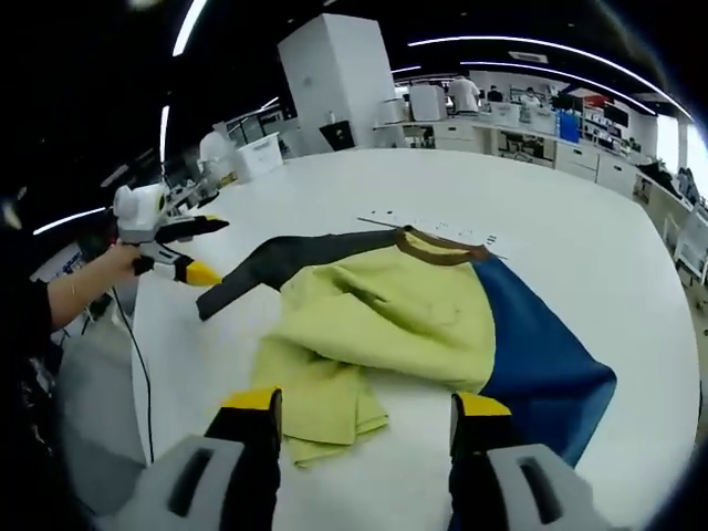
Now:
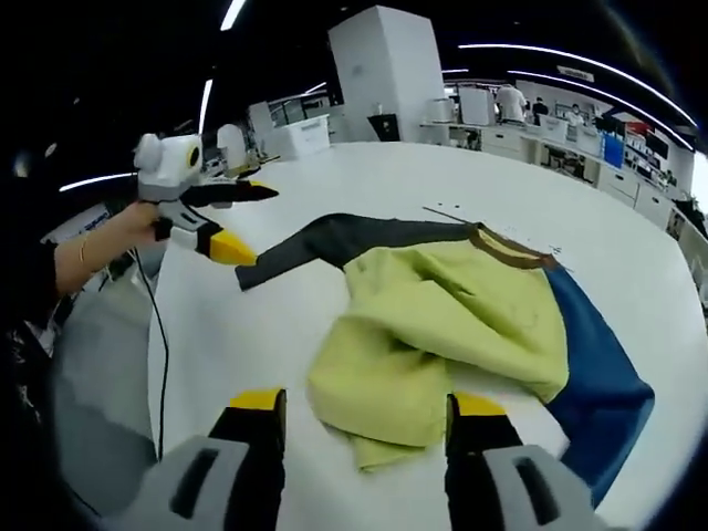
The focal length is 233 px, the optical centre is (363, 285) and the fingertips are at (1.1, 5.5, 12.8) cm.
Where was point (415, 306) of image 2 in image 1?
[329, 320]
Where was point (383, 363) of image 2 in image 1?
[303, 374]
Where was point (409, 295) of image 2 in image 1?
[326, 310]
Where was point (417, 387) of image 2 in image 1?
[336, 392]
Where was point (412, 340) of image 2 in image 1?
[324, 352]
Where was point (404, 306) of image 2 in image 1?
[319, 321]
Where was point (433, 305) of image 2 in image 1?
[346, 317]
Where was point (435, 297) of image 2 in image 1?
[350, 308]
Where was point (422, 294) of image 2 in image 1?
[338, 308]
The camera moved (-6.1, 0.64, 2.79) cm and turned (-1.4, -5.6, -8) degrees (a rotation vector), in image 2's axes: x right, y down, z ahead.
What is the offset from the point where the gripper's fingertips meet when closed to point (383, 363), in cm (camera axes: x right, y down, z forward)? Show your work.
Match in image 1: (303, 374)
Lens distortion: too large to triangulate
Depth by eye ≈ 17.9 cm
Right of the camera ≈ 1.6 cm
Down from the camera ≈ 6.3 cm
Offset = (right, down, depth) - fingertips = (1.6, 6.3, 17.9) - (1.1, 5.5, 12.8) = (0.5, 0.8, 5.1) cm
Between the fingers? no
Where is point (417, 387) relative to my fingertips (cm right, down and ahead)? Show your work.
Match in image 1: (336, 392)
Lens distortion: too large to triangulate
Depth by eye ≈ 16.8 cm
Right of the camera ≈ 4.2 cm
Down from the camera ≈ 8.1 cm
Offset = (right, down, depth) - fingertips = (4.2, 8.1, 16.8) - (1.1, 5.5, 12.8) = (3.1, 2.6, 4.0) cm
Between the fingers? no
